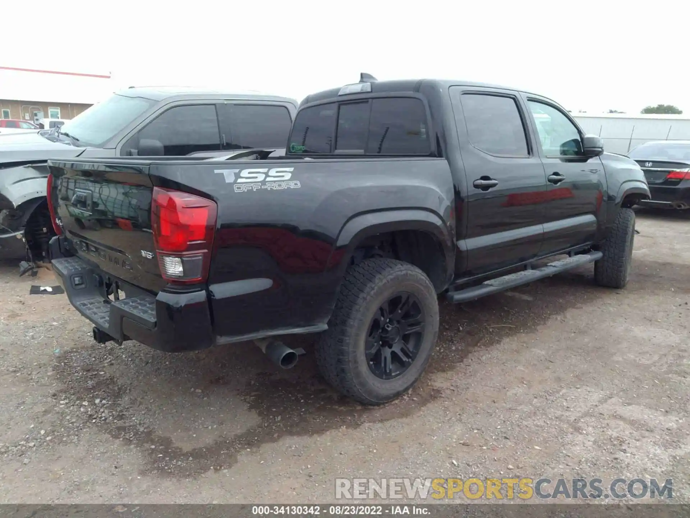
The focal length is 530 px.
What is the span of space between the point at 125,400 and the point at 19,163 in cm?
321

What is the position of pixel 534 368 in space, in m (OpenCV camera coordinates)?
(1.36, 0.79, 3.80)

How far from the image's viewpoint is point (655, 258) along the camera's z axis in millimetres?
7129

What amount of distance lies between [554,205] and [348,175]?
2.25 metres

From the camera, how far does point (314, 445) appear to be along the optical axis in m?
2.87

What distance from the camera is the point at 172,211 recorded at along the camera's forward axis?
2.34m

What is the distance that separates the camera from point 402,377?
3.31 metres

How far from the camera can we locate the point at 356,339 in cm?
298

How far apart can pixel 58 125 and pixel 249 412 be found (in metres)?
5.39

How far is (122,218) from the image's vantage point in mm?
2688

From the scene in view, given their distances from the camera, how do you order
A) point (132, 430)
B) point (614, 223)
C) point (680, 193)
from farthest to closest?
point (680, 193)
point (614, 223)
point (132, 430)

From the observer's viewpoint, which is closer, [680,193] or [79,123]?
[79,123]

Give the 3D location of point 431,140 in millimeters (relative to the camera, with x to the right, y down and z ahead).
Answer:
(583, -795, 3566)

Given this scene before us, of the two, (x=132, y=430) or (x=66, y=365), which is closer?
(x=132, y=430)

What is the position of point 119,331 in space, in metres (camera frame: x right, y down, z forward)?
(-1.16, 0.37, 2.72)

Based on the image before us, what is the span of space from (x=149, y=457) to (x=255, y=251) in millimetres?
1230

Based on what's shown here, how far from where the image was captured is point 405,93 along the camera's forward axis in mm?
3727

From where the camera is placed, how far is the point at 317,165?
109 inches

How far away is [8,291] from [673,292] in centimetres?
677

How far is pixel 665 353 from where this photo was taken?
4066 millimetres

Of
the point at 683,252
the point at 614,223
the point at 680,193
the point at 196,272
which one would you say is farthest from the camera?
the point at 680,193

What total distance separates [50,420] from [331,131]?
2808 millimetres

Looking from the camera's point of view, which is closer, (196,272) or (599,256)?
(196,272)
